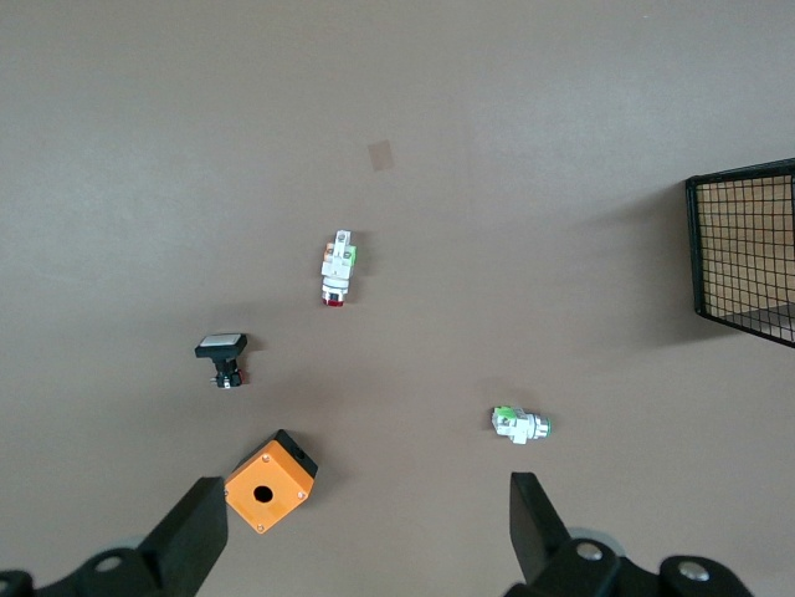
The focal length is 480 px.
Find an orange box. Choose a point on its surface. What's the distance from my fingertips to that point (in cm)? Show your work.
Where the fingertips would meet: at (371, 486), depth ≈ 16.4 cm
Orange box: at (271, 481), depth ≈ 52.7 cm
Forward = object depth − fingertip depth = 52.7 − 16.4 = 36.3 cm
Right of the fingertips ≈ -13.3 cm
Down from the fingertips ≈ 13.3 cm
Total distance = √(forward² + right² + down²) = √(36.3² + (-13.3)² + 13.3²) = 40.9 cm
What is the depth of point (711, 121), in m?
0.514
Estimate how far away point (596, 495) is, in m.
0.598
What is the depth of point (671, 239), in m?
0.538
